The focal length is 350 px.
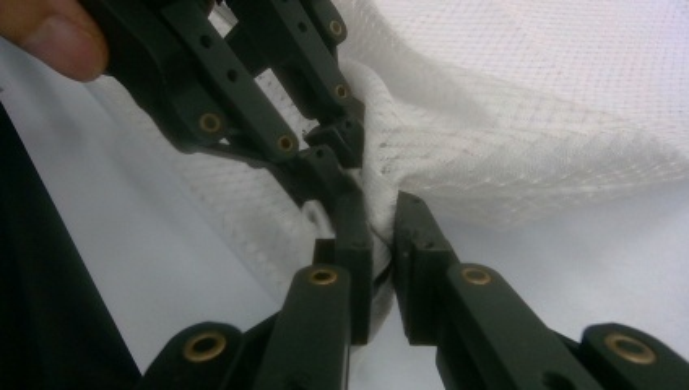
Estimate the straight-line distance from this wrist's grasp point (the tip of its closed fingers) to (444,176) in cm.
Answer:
3.2

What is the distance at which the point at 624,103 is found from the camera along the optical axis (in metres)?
0.238

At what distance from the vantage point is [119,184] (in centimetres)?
17.3

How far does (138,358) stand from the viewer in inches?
5.67

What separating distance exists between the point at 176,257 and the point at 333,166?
0.102 m

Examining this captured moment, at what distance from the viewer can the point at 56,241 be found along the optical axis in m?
0.162

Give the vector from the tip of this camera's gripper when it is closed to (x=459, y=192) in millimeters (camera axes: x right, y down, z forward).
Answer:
(38, -7, 31)

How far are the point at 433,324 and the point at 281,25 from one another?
0.340 ft

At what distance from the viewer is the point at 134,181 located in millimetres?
175

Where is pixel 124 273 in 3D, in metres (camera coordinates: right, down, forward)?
(-0.098, 0.035, 0.157)

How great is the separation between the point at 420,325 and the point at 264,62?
107mm

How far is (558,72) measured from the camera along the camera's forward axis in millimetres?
241

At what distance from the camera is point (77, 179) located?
0.172 metres

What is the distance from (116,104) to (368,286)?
0.607 feet

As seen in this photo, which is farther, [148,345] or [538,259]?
[538,259]

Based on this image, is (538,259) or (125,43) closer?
(125,43)

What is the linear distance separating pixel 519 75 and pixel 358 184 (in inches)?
7.31

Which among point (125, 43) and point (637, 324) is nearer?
point (125, 43)

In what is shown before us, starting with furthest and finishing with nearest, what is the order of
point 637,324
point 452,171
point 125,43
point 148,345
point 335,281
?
point 637,324, point 148,345, point 452,171, point 125,43, point 335,281

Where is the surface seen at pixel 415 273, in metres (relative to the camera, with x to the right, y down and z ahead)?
(0.015, 0.017, 0.074)

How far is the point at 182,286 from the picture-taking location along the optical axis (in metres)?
0.158

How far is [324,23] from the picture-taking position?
0.409 ft

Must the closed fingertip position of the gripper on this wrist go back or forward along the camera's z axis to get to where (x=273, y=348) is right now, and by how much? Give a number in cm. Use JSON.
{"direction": "back", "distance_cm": 6.1}

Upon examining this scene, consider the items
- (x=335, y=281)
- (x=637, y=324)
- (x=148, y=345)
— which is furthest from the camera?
(x=637, y=324)

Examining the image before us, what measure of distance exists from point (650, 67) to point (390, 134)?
260 mm

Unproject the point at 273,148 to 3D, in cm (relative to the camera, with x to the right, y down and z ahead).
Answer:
(-2.2, -1.4, 11.0)

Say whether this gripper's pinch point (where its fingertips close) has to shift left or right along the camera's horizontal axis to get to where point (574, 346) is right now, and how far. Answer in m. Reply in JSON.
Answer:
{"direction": "right", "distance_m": 0.030}
